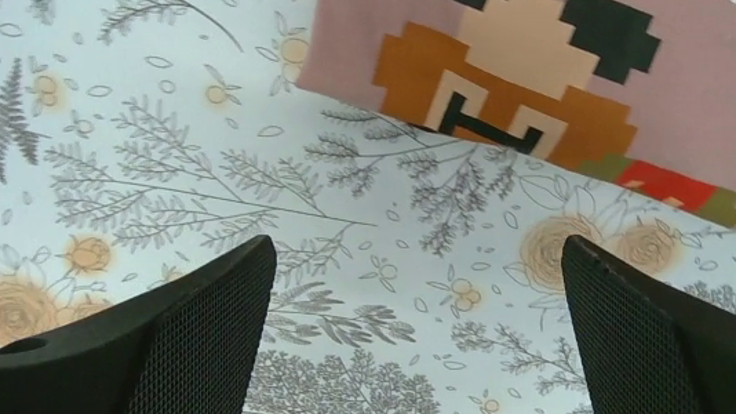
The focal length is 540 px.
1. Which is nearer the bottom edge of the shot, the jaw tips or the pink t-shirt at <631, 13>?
the jaw tips
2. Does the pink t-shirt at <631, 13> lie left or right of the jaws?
right
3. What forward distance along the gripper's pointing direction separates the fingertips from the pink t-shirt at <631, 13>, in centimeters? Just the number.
10.4
